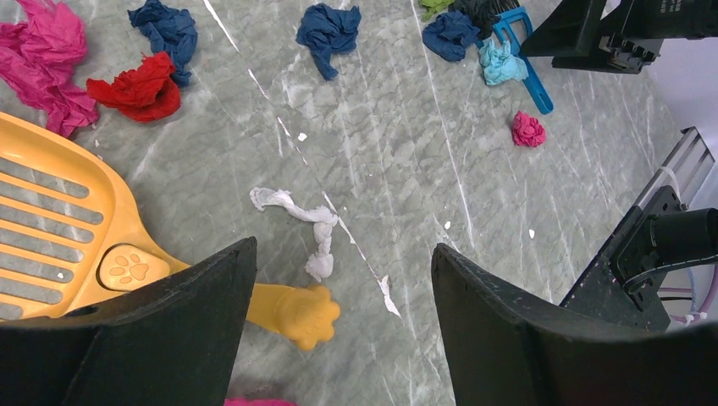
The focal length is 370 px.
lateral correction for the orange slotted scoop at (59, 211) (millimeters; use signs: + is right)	-154
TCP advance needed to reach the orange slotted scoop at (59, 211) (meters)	0.04
